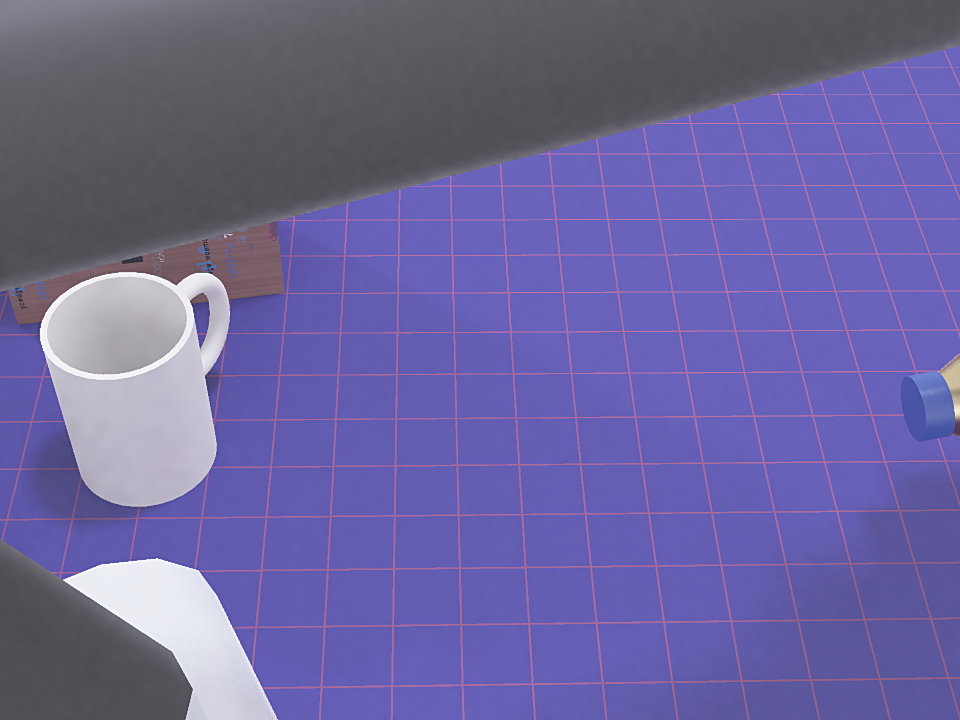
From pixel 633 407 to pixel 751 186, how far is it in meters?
0.201

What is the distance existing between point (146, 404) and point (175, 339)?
5.9 cm

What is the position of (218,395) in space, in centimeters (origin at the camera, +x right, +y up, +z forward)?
(-13.7, -1.9, 73.1)

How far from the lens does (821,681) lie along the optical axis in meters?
0.623

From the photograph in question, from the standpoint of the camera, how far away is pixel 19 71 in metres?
0.247

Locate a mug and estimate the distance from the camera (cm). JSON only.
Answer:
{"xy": [150, 407], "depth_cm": 63.3}

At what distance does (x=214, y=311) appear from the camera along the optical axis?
704 mm

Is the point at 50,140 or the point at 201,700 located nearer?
the point at 50,140

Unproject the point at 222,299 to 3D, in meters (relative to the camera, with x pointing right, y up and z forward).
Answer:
(-0.129, 0.030, 0.699)

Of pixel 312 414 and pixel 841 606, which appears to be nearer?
pixel 841 606

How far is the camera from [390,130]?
0.285m

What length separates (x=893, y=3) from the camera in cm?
33.5

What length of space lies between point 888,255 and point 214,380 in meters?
0.394

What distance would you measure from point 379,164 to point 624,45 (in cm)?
6.0

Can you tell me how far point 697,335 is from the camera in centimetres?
76.9

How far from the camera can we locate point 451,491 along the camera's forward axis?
69.2cm

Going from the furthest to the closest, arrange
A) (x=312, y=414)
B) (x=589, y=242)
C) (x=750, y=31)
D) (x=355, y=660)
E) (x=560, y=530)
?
(x=589, y=242), (x=312, y=414), (x=560, y=530), (x=355, y=660), (x=750, y=31)

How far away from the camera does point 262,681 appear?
617 mm
